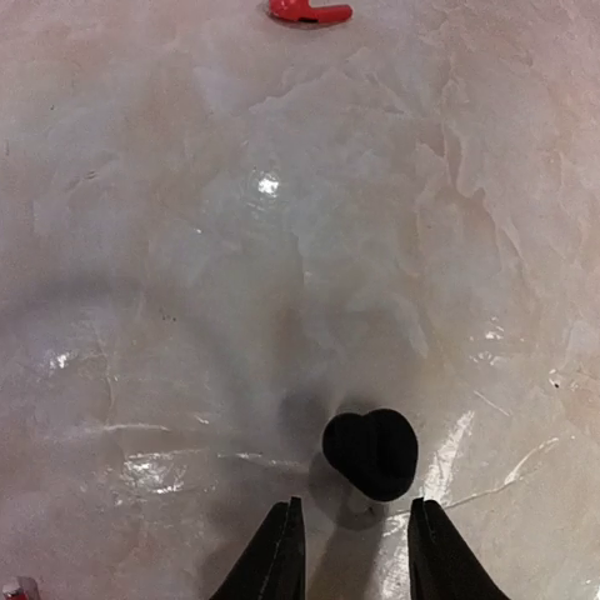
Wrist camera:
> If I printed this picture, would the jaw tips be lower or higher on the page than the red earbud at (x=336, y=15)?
lower
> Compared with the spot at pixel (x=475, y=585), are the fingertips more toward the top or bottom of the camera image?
top
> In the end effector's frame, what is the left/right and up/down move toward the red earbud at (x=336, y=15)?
0.6 cm left; 12.1 cm up
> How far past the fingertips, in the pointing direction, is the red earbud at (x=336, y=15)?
around 11.3 cm
